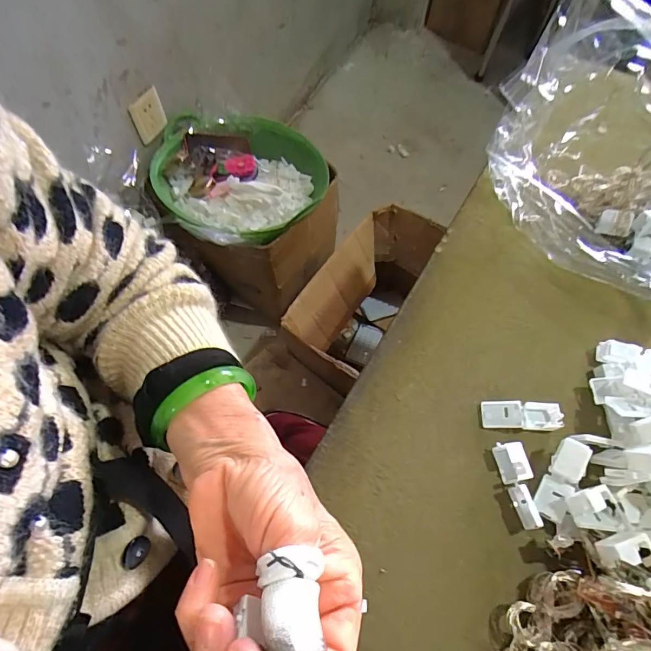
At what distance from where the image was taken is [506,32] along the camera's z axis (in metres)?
1.682

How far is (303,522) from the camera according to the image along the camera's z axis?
6.88 inches

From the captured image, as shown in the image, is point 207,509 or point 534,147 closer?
point 207,509

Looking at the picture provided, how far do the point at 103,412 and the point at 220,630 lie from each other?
221 mm

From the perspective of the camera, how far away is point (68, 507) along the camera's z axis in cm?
21.7

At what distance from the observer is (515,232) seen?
39.2 centimetres

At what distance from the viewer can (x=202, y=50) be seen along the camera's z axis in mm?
976

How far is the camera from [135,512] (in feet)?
0.891

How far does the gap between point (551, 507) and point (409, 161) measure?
1350 mm

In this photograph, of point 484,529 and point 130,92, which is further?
point 130,92

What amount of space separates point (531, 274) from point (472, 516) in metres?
0.218

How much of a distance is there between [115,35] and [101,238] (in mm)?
754

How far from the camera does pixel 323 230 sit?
1.042 m

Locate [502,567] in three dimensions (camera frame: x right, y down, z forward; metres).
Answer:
(0.115, 0.158, 0.258)

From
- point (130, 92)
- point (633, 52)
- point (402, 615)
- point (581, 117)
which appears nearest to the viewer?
point (402, 615)

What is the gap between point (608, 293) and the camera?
35.9cm

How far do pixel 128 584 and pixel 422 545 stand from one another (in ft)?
0.645

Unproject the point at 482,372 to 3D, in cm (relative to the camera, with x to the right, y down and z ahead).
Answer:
(12.4, 3.9, 32.6)

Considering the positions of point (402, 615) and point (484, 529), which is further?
point (484, 529)

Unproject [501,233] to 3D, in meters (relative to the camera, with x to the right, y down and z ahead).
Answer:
(0.164, -0.084, 0.391)

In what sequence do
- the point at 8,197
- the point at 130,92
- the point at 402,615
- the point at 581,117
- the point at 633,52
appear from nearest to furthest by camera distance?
the point at 8,197 < the point at 402,615 < the point at 633,52 < the point at 581,117 < the point at 130,92

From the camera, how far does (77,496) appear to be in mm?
223

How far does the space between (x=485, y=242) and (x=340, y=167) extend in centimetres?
109.5
